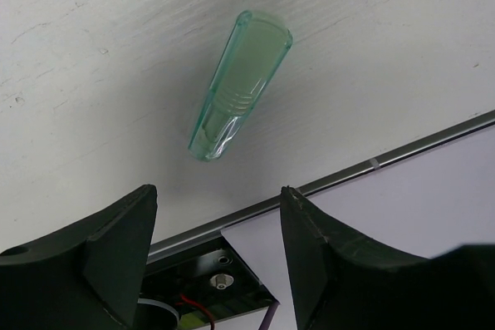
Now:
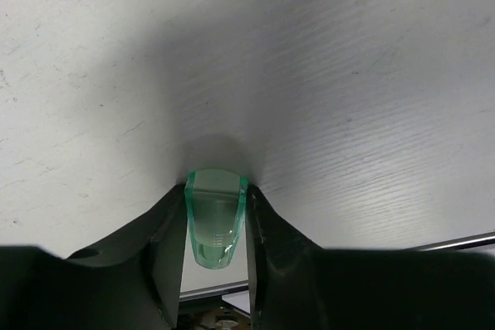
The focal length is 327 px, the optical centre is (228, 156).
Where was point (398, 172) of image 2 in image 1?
[396, 21]
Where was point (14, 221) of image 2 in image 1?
[16, 98]
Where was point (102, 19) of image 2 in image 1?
out of view
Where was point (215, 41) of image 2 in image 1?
out of view
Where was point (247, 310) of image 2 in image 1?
[244, 261]
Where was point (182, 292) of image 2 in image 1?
[176, 234]
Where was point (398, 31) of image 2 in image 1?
out of view
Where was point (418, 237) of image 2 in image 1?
[412, 125]
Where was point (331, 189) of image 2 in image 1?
[339, 44]
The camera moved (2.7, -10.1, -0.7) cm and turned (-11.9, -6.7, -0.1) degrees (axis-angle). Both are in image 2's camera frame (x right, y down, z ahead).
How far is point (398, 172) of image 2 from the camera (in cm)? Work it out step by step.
In image 1: (396, 21)
Lens distortion: small
Without the rotation = (396, 21) rotated by (11.9, 6.7, 0.1) degrees = (474, -82)
Disparity in y = -82 - 172 = -254 px
Pixels from centre = -82 - 156 = -238 px
Depth = (focal length × move down - pixels from centre × move ahead) / disparity = (327 × (-10.1) - (-238) × (-0.7)) / (-254) = (-3302.7 - 166.6) / (-254) = -3469.3 / (-254) = 13.7 cm
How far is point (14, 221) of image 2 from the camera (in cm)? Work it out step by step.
In image 1: (16, 98)
Lens distortion: small
Without the rotation = (16, 98) rotated by (11.9, 6.7, 0.1) degrees = (57, 30)
Disparity in y = 30 - 221 = -191 px
Pixels from centre = 30 - 156 = -126 px
Depth = (focal length × move down - pixels from centre × move ahead) / disparity = (327 × (-10.1) - (-126) × (-0.7)) / (-191) = (-3302.7 - 88.2) / (-191) = -3390.9 / (-191) = 17.8 cm
